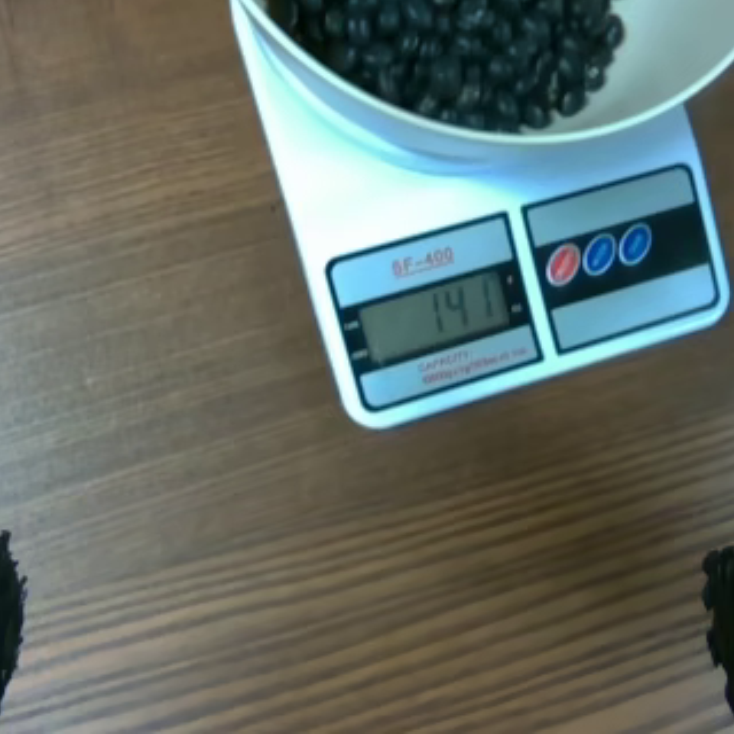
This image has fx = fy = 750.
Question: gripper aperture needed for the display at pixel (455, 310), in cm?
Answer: About 2.0 cm across.

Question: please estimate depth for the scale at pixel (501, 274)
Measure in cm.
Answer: I'd estimate 26.5 cm.

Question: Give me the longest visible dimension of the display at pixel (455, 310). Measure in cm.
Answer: Maybe 5.1 cm.

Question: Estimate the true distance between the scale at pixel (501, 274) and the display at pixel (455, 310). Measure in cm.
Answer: Best guess: 2.1 cm.

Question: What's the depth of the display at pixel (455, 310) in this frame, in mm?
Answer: Roughly 264 mm.

